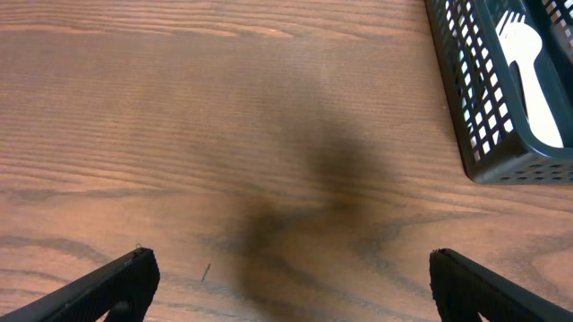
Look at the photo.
What's the tool-frame vertical offset between the gripper's line and the fork? Roughly is fine. up by 56 millimetres
Tell me how much farther the gripper must advance to line up with the black basket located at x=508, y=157. Roughly is fine. about 99 millimetres
Determine the left-right offset of the fork from the fingertips. Roughly is fine. right by 231 millimetres
what sideways move puts the gripper in line with the black basket? Roughly is fine. right by 143 millimetres
500 millimetres forward along the gripper axis — would that still leave it short of the fork? Return a boolean. false
